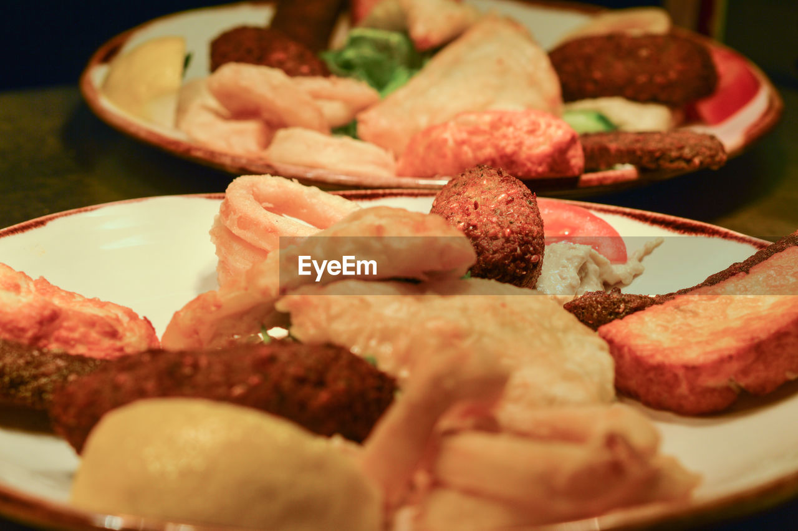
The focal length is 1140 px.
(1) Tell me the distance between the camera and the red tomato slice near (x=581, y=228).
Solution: 34.7 centimetres
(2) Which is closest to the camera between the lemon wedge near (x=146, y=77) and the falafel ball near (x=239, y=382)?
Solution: the falafel ball
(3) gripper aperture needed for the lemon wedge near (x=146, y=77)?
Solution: 3.4 centimetres
